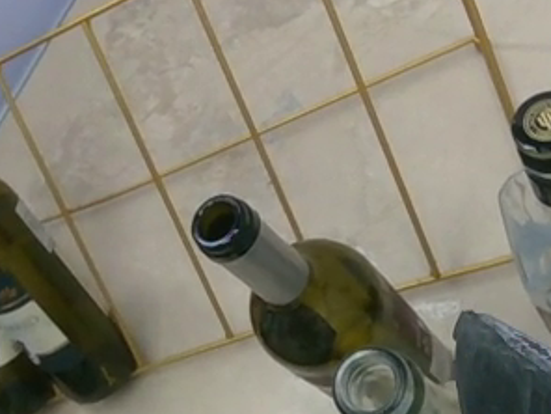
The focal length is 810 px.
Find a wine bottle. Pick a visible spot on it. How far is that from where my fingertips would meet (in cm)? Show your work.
Where the fingertips would meet: pixel (214, 373), depth ≈ 14.8 cm
Wine bottle: pixel (328, 310), depth ≈ 40.8 cm
Ahead = object depth - fingertip depth = 40.8 - 14.8 = 26.0 cm
Right of the fingertips ≈ 5.4 cm
Down from the fingertips ≈ 1.5 cm
Total distance = √(ahead² + right² + down²) = √(26.0² + 5.4² + 1.5²) = 26.6 cm
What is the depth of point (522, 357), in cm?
11.7
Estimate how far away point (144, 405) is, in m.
0.69
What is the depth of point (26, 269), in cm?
60.9
